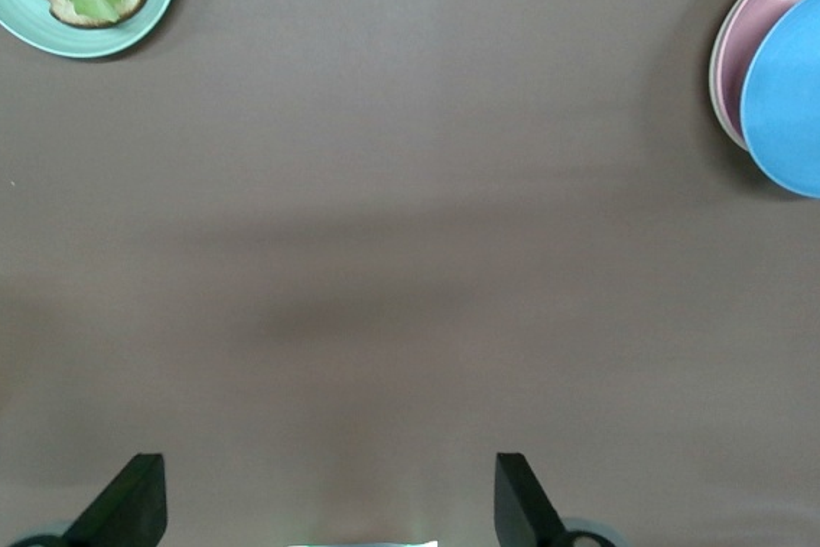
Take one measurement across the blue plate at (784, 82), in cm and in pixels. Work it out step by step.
True size: about 16.1 cm
Edges: (782, 18), (782, 185)
Apparent size = 185 - 18 = 167 px
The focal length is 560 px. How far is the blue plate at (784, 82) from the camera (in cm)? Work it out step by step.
Depth = focal length * true size / apparent size = 560 * 16.1 / 167 = 54.0 cm
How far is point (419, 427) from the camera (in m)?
0.662
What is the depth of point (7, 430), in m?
0.654
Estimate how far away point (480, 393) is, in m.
0.650
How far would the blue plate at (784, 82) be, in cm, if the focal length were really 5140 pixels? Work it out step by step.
Depth = focal length * true size / apparent size = 5140 * 16.1 / 167 = 495.5 cm
